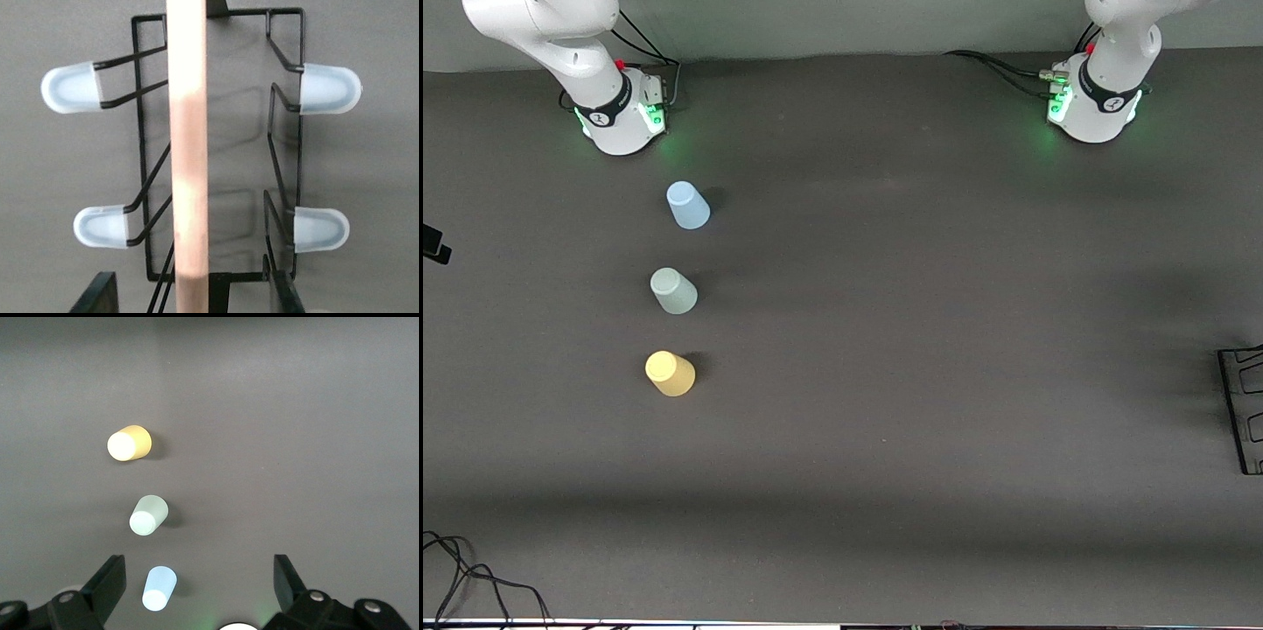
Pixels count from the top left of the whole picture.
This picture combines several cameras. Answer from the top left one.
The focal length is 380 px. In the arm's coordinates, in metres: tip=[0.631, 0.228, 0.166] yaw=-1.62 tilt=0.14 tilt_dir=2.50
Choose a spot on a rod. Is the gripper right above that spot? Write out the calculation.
Rod: pixel (188, 168)
Spot straight below the gripper: (194, 305)
Error right in the picture ≈ 0.002 m
Error up in the picture ≈ 0.063 m
Picture right, in the arm's axes = (cos(yaw), sin(yaw)) = (cos(-1.62), sin(-1.62)) = (-0.049, -0.999)
Picture up, in the arm's axes = (-sin(yaw), cos(yaw)) = (0.999, -0.049)
Move = error right * picture right + error up * picture up = 0.002 * (-0.049, -0.999) + 0.063 * (0.999, -0.049) = (0.063, -0.005) m
New position = tip + move = (0.631, 0.228) + (0.063, -0.005) = (0.694, 0.223) m
Distance to move = sqrt(0.063^2 + (-0.005)^2) = 0.063 m
Lined up (within 0.02 m)? 0.063 >= 0.02, so no
